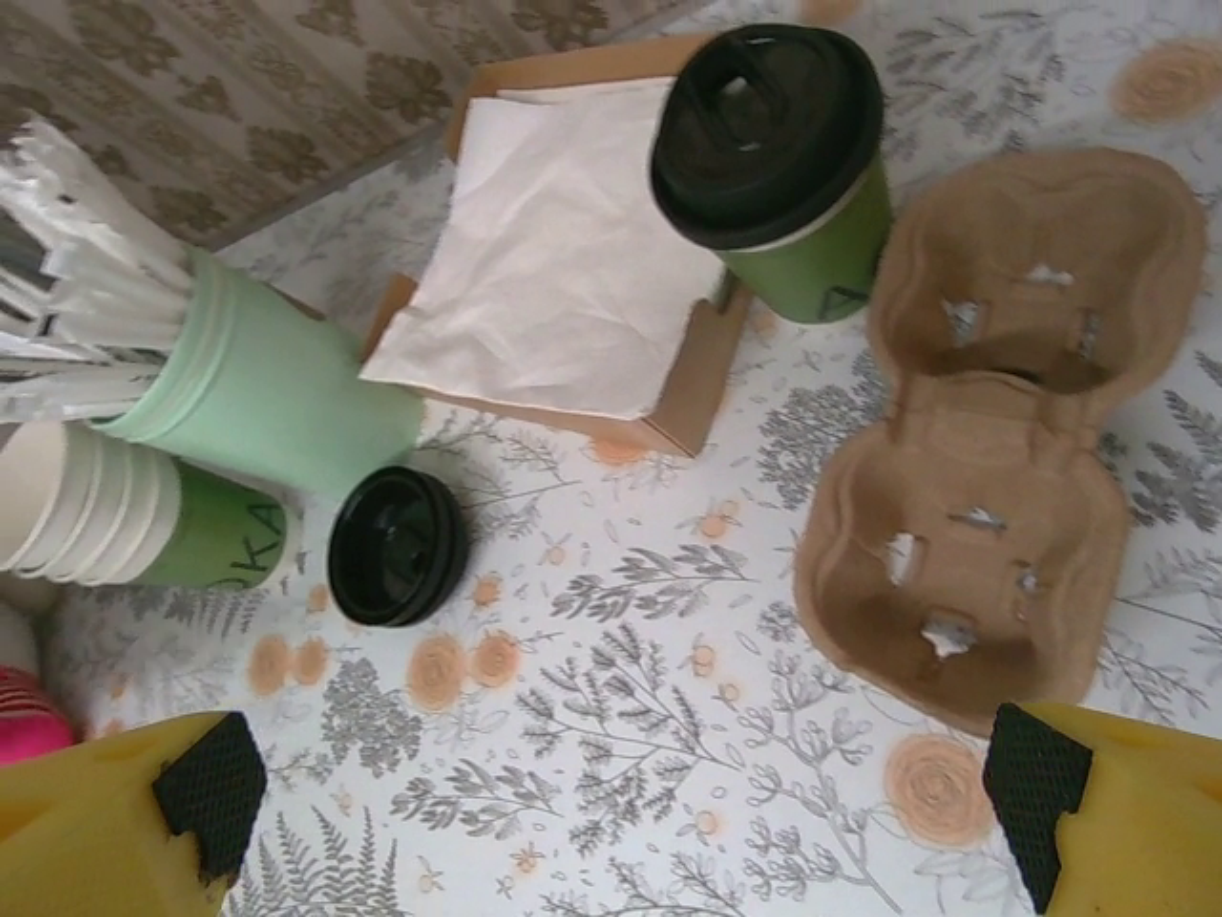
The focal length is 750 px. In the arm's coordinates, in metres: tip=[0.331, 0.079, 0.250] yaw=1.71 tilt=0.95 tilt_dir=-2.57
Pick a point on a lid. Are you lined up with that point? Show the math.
Lid: pixel (770, 128)
Where the gripper would land if it went straight down: (934, 750)
Error right in the image ≈ 0.001 m
Error up in the image ≈ 0.201 m
Image right, in the arm's axes = (cos(yaw), sin(yaw)) = (cos(1.71), sin(1.71)) = (-0.139, 0.990)
Image up, in the arm's axes = (-sin(yaw), cos(yaw)) = (-0.990, -0.139)
Move = error right × image right + error up × image up = 0.001 × (-0.139, 0.990) + 0.201 × (-0.990, -0.139) = (-0.199, -0.027) m
Target = tip + move = (0.331, 0.079) + (-0.199, -0.027) = (0.132, 0.052) m
Length of the move = √((-0.199)² + (-0.027)²) = 0.201 m
Lined up (within 0.02 m)? 0.201 ≥ 0.02, so no
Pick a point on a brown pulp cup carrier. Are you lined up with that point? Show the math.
Brown pulp cup carrier: pixel (961, 553)
Where the gripper would land if it went straight down: (934, 750)
Error right in the image ≈ 0.023 m
Error up in the image ≈ 0.073 m
Image right, in the arm's axes = (cos(yaw), sin(yaw)) = (cos(1.71), sin(1.71)) = (-0.139, 0.990)
Image up, in the arm's axes = (-sin(yaw), cos(yaw)) = (-0.990, -0.139)
Move = error right × image right + error up × image up = 0.023 × (-0.139, 0.990) + 0.073 × (-0.990, -0.139) = (-0.075, 0.013) m
Target = tip + move = (0.331, 0.079) + (-0.075, 0.013) = (0.256, 0.092) m
Length of the move = √((-0.075)² + 0.013²) = 0.076 m
Lined up (within 0.02 m)? 0.076 ≥ 0.02, so no
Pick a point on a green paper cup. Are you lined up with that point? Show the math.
Green paper cup: pixel (235, 535)
Where the gripper would land if it went straight down: (934, 750)
Error right in the image ≈ -0.375 m
Error up in the image ≈ 0.132 m
Image right, in the arm's axes = (cos(yaw), sin(yaw)) = (cos(1.71), sin(1.71)) = (-0.139, 0.990)
Image up, in the arm's axes = (-sin(yaw), cos(yaw)) = (-0.990, -0.139)
Move = error right × image right + error up × image up = -0.375 × (-0.139, 0.990) + 0.132 × (-0.990, -0.139) = (-0.079, -0.390) m
Target = tip + move = (0.331, 0.079) + (-0.079, -0.390) = (0.252, -0.311) m
Length of the move = √((-0.079)² + (-0.390)²) = 0.398 m
Lined up (within 0.02 m)? 0.398 ≥ 0.02, so no
